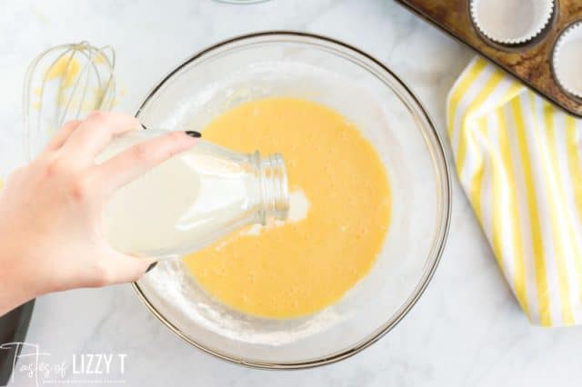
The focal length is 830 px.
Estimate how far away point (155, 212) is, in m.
0.527
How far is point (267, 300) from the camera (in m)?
0.651
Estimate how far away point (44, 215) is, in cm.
51.9
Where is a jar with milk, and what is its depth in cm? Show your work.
Pixel: (192, 198)
Endpoints: (103, 214), (286, 180)
Span in the image = sqrt((286 - 103)^2 + (214 - 180)^2) = 186 px
Physical span ≈ 12.1 cm
Depth = focal length * physical span / span in the image = 830 * 12.1 / 186 = 54.0 cm
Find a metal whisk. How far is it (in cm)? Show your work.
Pixel: (65, 89)
Endpoints: (25, 151), (108, 45)
Span in the image = sqrt((108 - 25)^2 + (151 - 45)^2) = 135 px
Physical span ≈ 11.0 cm
Depth = focal length * physical span / span in the image = 830 * 11.0 / 135 = 67.6 cm
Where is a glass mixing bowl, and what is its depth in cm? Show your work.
Pixel: (399, 160)
Endpoints: (306, 34), (312, 364)
Span in the image = sqrt((312 - 306)^2 + (364 - 34)^2) = 330 px
Physical span ≈ 26.2 cm
Depth = focal length * physical span / span in the image = 830 * 26.2 / 330 = 65.9 cm
